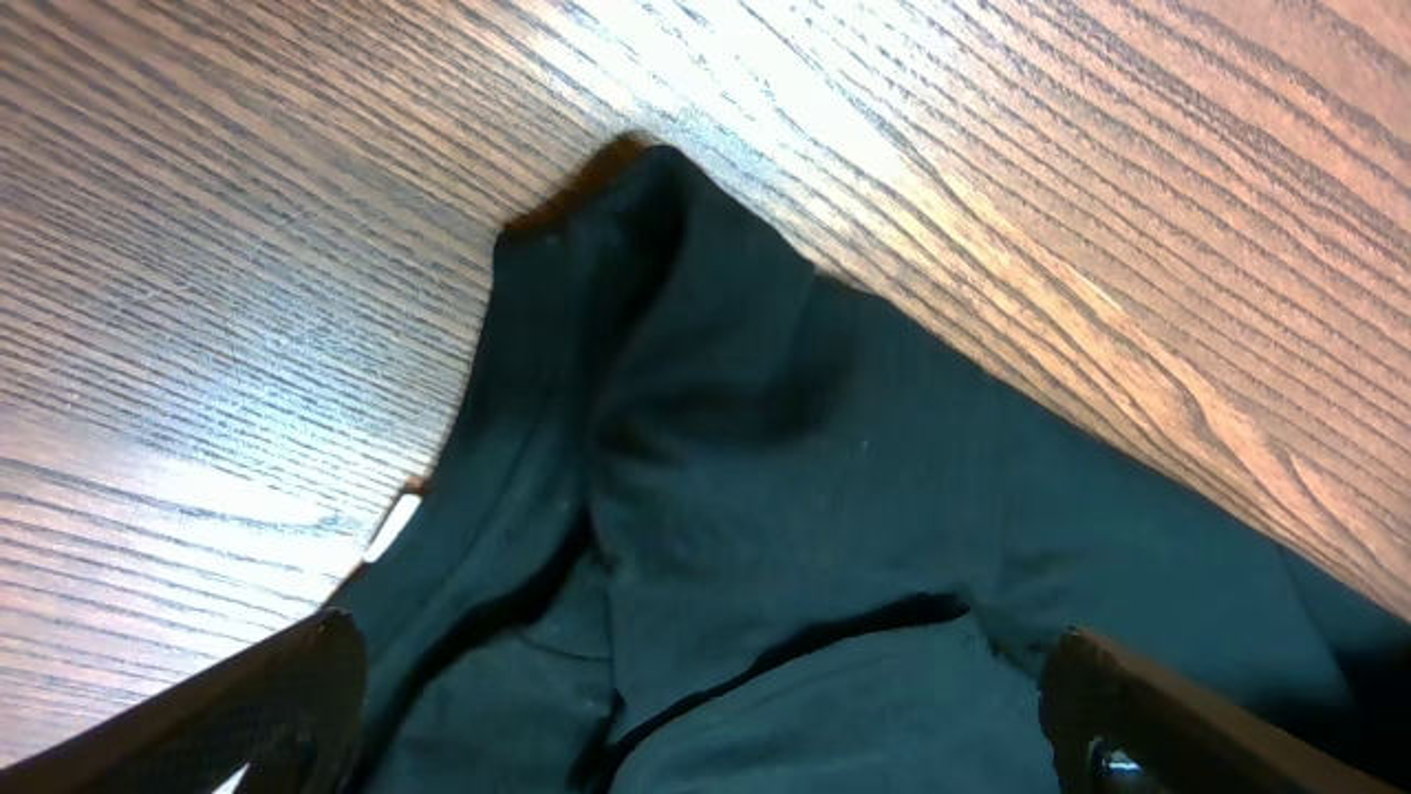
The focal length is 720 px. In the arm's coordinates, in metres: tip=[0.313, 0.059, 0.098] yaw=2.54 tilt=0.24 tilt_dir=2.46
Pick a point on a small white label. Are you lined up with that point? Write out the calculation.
Small white label: at (393, 526)
Going straight down, the gripper lands at: (609, 345)
Offset right in the picture ≈ -0.063 m
Offset up in the picture ≈ -0.051 m
Picture right, in the arm's axes = (cos(yaw), sin(yaw)) = (cos(2.54), sin(2.54)) = (-0.824, 0.566)
Picture up, in the arm's axes = (-sin(yaw), cos(yaw)) = (-0.566, -0.824)
Move = offset right * picture right + offset up * picture up = -0.063 * (-0.824, 0.566) + (-0.051) * (-0.566, -0.824) = (0.081, 0.006) m
Target = tip + move = (0.313, 0.059) + (0.081, 0.006) = (0.394, 0.065) m
Distance to move = sqrt(0.081^2 + 0.006^2) = 0.081 m
Lined up (within 0.02 m)? 0.081 >= 0.02, so no
